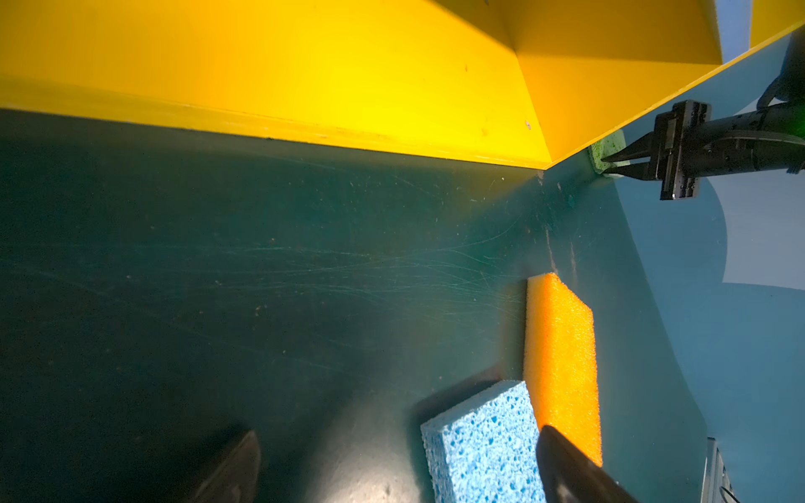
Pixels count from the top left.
Estimate how far the orange sponge near <560, 369> sits to the left or right of the gripper tips. (in cm) Count right as positive. Answer: +11.4
find the forward offset of the orange sponge near <560, 369> from the fingertips along the gripper's axis
(in cm) Answer: 8.4
whats the distance to the blue sponge near <479, 439> from the gripper fingers
(in cm) Answer: 6.7
